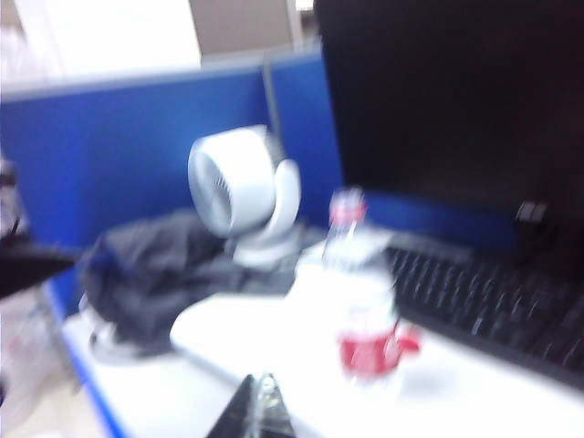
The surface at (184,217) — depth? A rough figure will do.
30 inches.
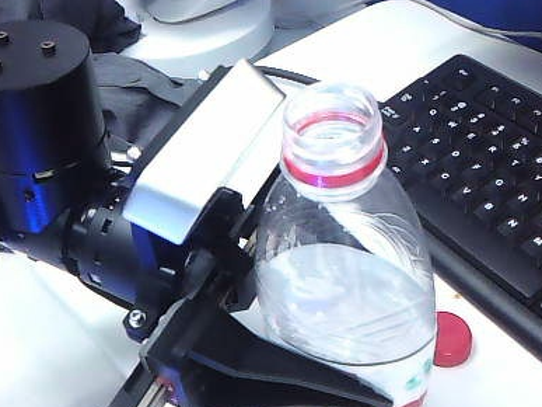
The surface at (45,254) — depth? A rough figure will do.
11 inches.
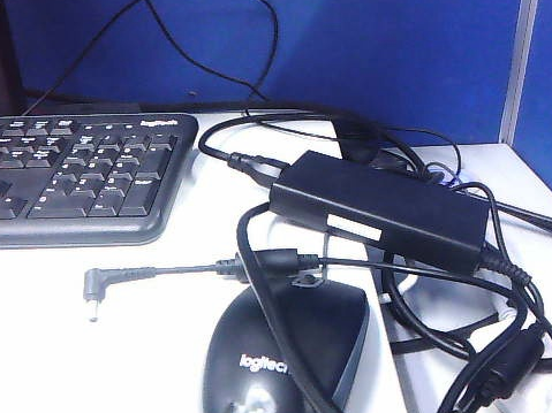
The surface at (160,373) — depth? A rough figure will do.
9 inches.
